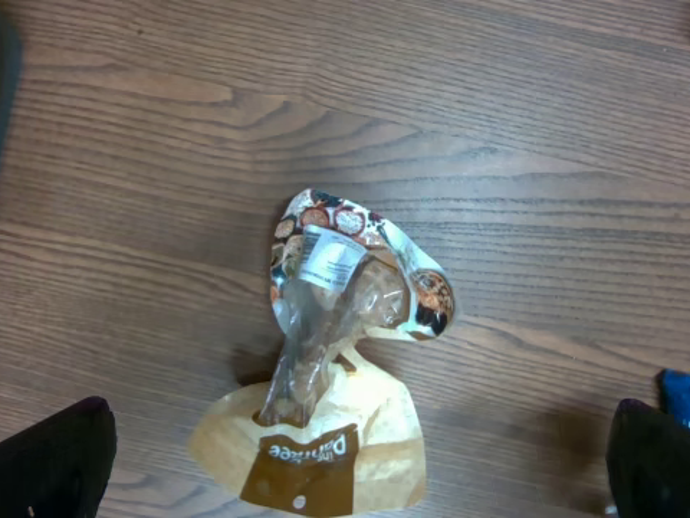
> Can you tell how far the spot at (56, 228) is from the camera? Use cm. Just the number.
33.0
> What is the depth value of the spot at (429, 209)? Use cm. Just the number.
32.7
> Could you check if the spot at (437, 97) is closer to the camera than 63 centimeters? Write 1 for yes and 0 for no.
1
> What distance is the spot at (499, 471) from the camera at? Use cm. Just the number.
34.2
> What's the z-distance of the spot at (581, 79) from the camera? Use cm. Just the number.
32.0
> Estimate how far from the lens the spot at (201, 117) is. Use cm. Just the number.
32.3
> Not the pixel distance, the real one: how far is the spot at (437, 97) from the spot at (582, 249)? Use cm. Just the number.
14.9
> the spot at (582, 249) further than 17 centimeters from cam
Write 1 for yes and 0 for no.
1
